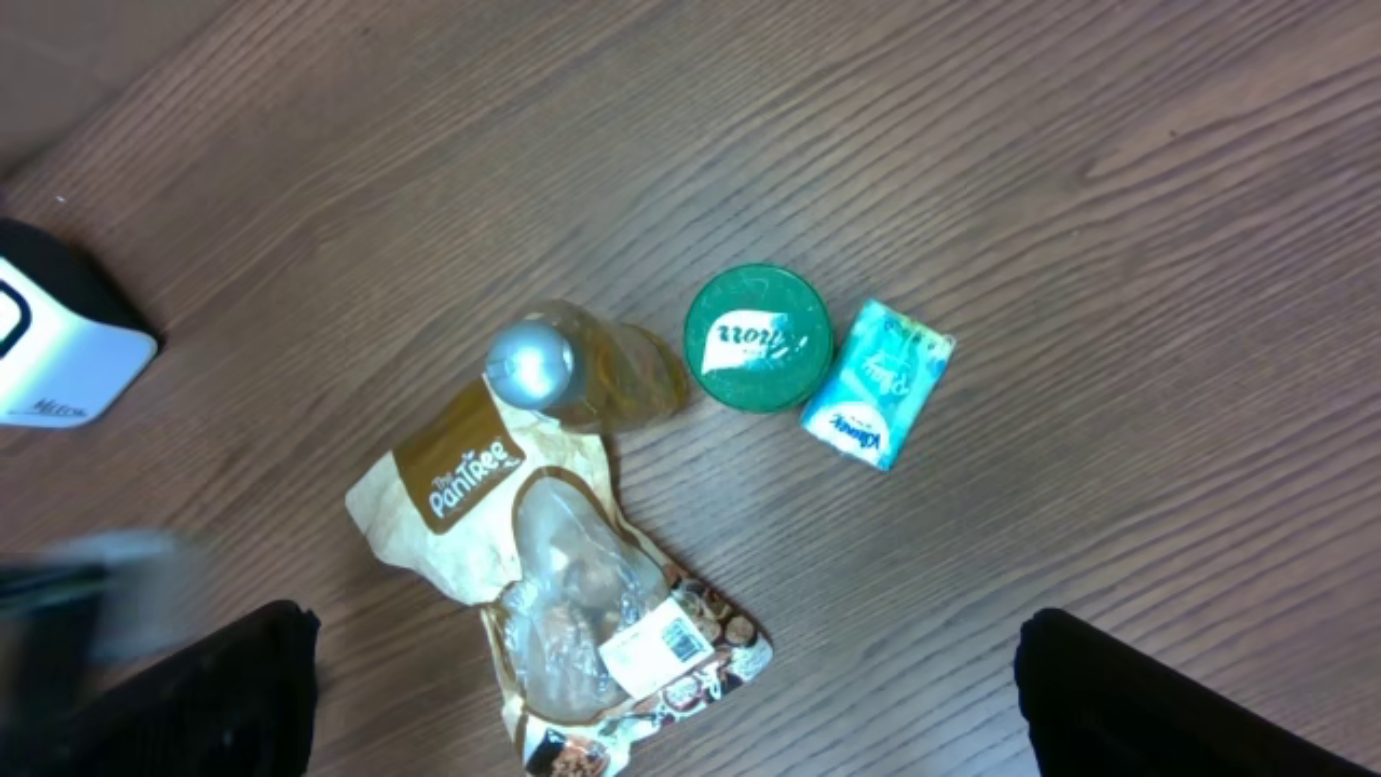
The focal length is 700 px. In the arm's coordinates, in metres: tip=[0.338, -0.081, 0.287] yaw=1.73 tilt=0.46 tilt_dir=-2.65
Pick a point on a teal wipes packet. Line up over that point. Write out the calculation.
Teal wipes packet: pixel (890, 367)
Going straight down, the gripper lands at: (771, 452)
Offset right in the image ≈ 0.059 m
Offset up in the image ≈ 0.046 m
Image right, in the arm's axes = (cos(yaw), sin(yaw)) = (cos(1.73), sin(1.73)) = (-0.159, 0.987)
Image up, in the arm's axes = (-sin(yaw), cos(yaw)) = (-0.987, -0.159)
Move = offset right × image right + offset up × image up = 0.059 × (-0.159, 0.987) + 0.046 × (-0.987, -0.159) = (-0.055, 0.051) m
Goal = tip + move = (0.338, -0.081) + (-0.055, 0.051) = (0.283, -0.030) m
Length of the move = √((-0.055)² + 0.051²) = 0.075 m
Lined up before the move (within 0.02 m)? 0.075 ≥ 0.02, so no
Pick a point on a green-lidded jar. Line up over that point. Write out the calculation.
Green-lidded jar: pixel (760, 335)
Going straight down, the gripper lands at: (771, 452)
Offset right in the image ≈ -0.002 m
Offset up in the image ≈ 0.058 m
Image right, in the arm's axes = (cos(yaw), sin(yaw)) = (cos(1.73), sin(1.73)) = (-0.159, 0.987)
Image up, in the arm's axes = (-sin(yaw), cos(yaw)) = (-0.987, -0.159)
Move = offset right × image right + offset up × image up = -0.002 × (-0.159, 0.987) + 0.058 × (-0.987, -0.159) = (-0.057, -0.011) m
Goal = tip + move = (0.338, -0.081) + (-0.057, -0.011) = (0.281, -0.092) m
Length of the move = √((-0.057)² + (-0.011)²) = 0.058 m
Lined up before the move (within 0.02 m)? 0.058 ≥ 0.02, so no
